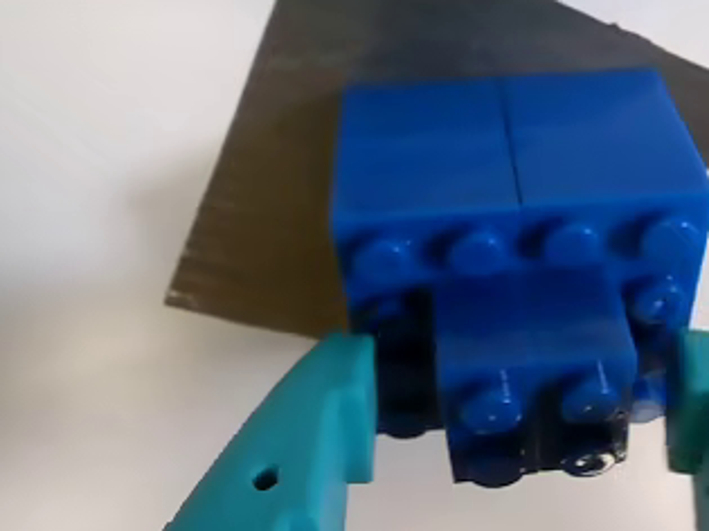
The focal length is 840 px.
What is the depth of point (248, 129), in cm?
8.0
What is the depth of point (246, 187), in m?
0.085
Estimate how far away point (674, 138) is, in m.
0.067
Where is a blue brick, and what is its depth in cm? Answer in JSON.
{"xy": [536, 361], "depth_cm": 6.0}
